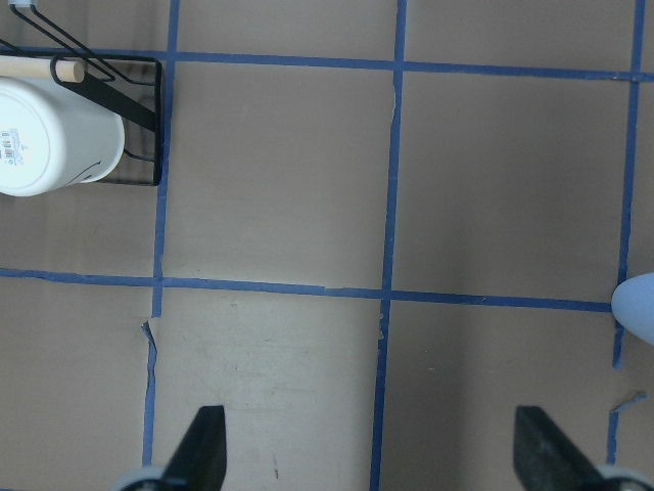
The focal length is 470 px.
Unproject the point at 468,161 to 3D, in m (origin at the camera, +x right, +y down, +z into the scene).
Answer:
(0.143, -0.089, 0.488)

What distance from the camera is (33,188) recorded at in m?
0.353

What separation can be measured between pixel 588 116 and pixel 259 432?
0.471 metres

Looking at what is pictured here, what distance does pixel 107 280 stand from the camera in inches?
19.69

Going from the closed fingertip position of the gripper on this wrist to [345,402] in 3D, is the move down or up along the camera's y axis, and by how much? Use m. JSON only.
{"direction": "down", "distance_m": 0.104}

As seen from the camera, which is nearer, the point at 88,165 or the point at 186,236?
the point at 88,165

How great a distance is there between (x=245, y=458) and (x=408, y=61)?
44.6 cm

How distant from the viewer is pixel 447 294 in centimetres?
48.9

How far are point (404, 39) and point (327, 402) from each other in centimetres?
38.5

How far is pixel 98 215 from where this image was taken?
50.0 cm

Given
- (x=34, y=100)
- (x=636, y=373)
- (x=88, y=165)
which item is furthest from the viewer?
(x=636, y=373)

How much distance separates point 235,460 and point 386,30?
0.475m

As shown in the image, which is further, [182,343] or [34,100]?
[182,343]

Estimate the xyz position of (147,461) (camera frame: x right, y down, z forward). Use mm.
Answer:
(-192, 226, 499)

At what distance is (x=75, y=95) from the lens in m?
0.363

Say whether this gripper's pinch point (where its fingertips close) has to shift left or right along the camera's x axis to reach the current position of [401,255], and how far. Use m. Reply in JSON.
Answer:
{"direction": "right", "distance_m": 0.061}

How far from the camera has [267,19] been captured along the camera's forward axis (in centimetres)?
49.4

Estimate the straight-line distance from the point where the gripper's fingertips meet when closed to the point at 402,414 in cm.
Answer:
35.6

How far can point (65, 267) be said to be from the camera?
19.74 inches

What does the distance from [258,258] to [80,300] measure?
0.194 m

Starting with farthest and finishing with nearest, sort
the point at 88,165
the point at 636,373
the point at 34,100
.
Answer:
the point at 636,373, the point at 88,165, the point at 34,100

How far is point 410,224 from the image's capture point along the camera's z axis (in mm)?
490

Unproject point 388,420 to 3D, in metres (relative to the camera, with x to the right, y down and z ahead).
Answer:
(0.061, 0.180, 0.492)

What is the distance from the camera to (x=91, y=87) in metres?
0.356

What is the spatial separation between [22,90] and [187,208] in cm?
19.2

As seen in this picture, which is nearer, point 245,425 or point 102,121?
point 102,121

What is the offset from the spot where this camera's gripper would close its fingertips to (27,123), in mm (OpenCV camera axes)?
(-228, -146, 176)
